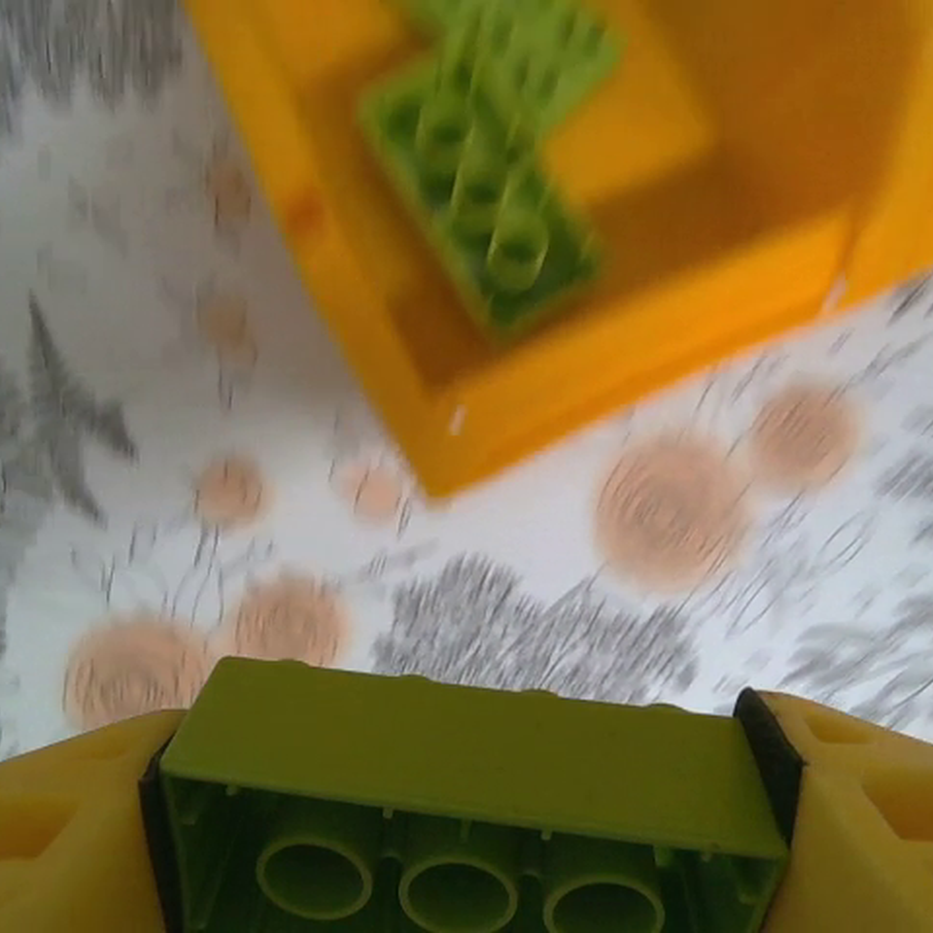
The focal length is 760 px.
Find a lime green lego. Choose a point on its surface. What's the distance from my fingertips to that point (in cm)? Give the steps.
Where the fingertips would meet: at (462, 744), depth ≈ 9.4 cm
Lime green lego: at (504, 834), depth ≈ 7.8 cm
Forward = object depth - fingertip depth = 7.8 - 9.4 = -1.6 cm
Right of the fingertips ≈ 0.4 cm
Down from the fingertips ≈ 0.4 cm
Distance = sqrt(forward^2 + right^2 + down^2) = sqrt((-1.6)^2 + 0.4^2 + 0.4^2) = 1.7 cm
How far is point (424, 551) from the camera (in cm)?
20.0
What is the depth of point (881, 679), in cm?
20.6
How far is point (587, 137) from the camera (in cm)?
19.7
